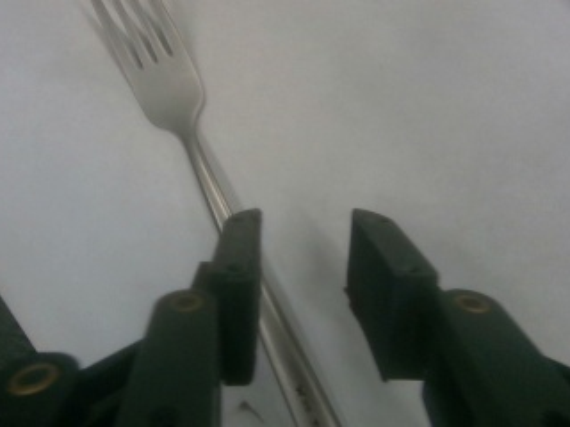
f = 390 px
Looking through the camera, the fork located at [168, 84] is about 0.14 m away.
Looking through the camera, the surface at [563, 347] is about 0.12 m away.
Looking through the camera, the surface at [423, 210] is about 0.13 m away.
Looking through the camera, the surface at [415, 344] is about 0.08 m away.
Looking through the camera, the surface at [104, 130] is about 0.14 m away.
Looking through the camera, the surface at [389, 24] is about 0.14 m away.
